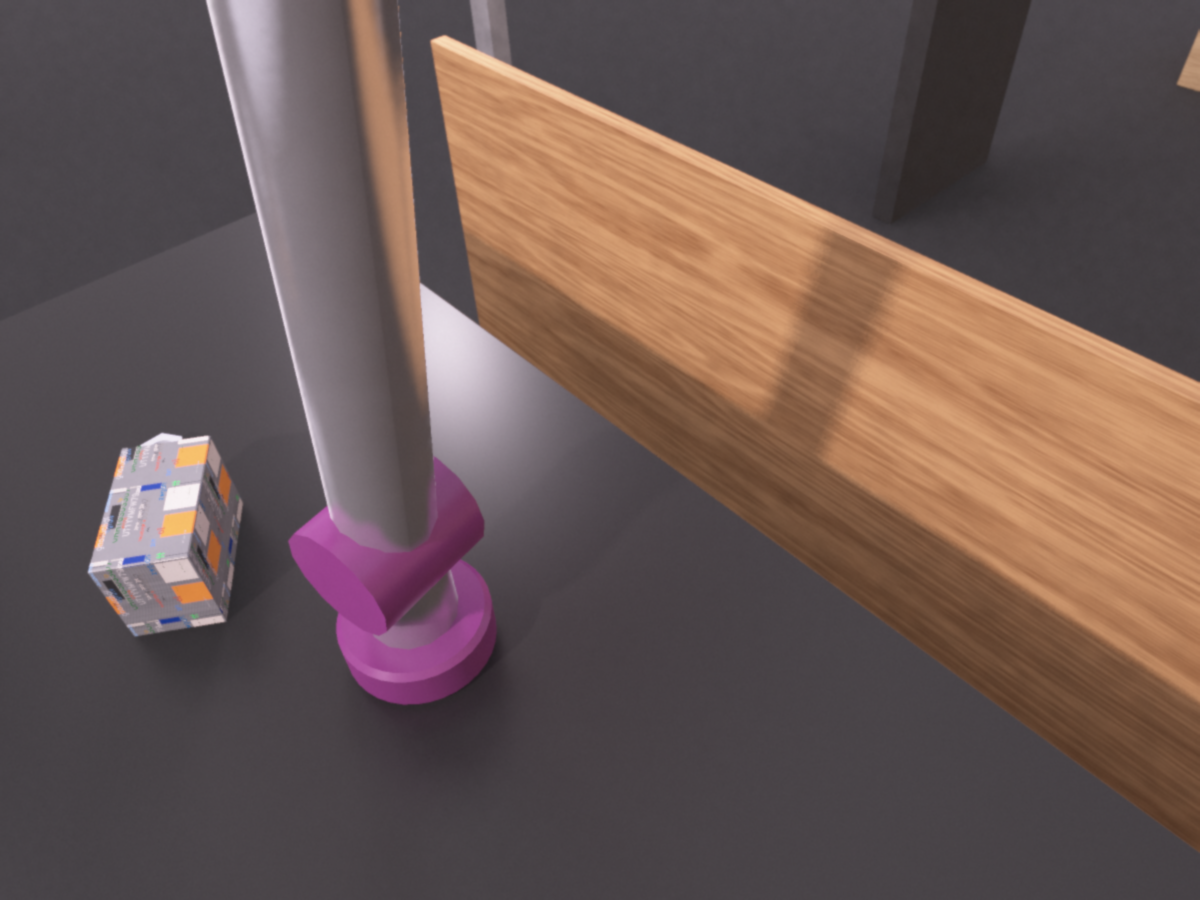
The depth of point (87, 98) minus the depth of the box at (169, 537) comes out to 241.4 centimetres.
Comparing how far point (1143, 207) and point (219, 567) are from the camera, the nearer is point (219, 567).
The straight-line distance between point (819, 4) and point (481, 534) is 332.2 centimetres.
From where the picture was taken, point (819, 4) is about 329.9 centimetres away.
